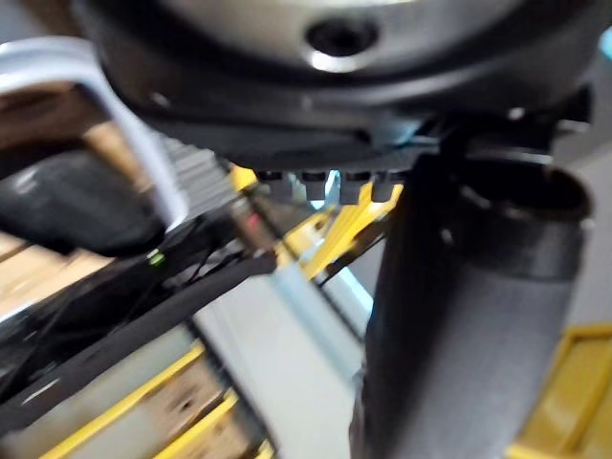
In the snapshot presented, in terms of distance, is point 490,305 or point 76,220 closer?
point 490,305

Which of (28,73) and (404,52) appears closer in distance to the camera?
(404,52)

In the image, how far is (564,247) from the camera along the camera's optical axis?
4.4 cm

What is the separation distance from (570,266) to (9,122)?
412 mm

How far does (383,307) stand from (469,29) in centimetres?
5.1

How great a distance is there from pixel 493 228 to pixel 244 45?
0.157 ft

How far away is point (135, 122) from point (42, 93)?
0.284 ft

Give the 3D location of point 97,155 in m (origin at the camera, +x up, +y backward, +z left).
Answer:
(0.104, -0.318, 0.246)

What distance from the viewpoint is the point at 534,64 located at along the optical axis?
0.043 metres

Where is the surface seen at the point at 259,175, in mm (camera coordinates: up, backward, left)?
(24, -96, 20)

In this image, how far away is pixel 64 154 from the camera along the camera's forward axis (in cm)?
28.8

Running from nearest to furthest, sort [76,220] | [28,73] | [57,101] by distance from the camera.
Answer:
1. [28,73]
2. [57,101]
3. [76,220]

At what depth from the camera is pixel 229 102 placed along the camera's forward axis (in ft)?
0.156

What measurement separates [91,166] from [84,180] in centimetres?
2.0

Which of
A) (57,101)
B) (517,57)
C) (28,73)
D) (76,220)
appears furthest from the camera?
(76,220)

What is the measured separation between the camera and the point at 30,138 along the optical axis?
274 mm

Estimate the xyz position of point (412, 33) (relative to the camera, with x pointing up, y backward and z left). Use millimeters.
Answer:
(31, -41, -14)

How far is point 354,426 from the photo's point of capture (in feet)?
0.281

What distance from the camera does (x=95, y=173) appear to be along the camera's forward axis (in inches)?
12.81

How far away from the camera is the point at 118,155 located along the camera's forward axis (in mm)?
348

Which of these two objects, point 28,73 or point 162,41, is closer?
point 162,41

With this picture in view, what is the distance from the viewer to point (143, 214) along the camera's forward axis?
0.442 metres
